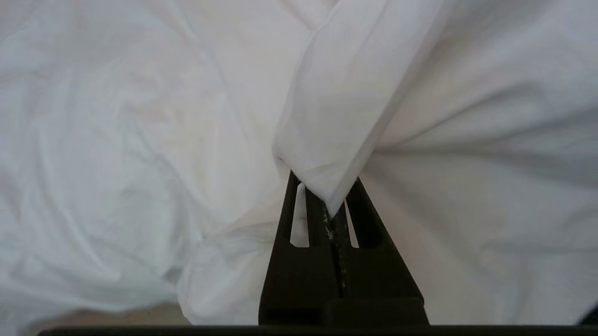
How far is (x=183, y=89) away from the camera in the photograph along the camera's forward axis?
417 mm

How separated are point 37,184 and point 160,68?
291 millimetres

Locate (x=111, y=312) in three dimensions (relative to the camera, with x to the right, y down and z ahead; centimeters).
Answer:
(-32.9, 25.0, 52.2)

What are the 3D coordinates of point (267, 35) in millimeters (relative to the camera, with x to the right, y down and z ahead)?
(-41, -172, 387)

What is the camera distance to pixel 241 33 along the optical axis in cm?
41.0

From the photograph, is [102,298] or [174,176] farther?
[102,298]

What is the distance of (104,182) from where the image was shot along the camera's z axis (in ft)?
1.417

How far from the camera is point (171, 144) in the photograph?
38.1cm

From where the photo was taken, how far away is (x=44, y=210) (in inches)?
18.82

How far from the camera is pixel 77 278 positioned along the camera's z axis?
1.536ft

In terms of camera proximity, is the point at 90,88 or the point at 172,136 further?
the point at 90,88

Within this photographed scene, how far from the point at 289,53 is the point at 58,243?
1.482 feet

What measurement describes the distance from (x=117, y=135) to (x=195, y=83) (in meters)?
0.142

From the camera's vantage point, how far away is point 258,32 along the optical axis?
0.397 metres

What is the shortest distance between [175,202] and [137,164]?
0.250 feet

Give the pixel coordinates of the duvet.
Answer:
(336, 139)

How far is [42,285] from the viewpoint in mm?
484
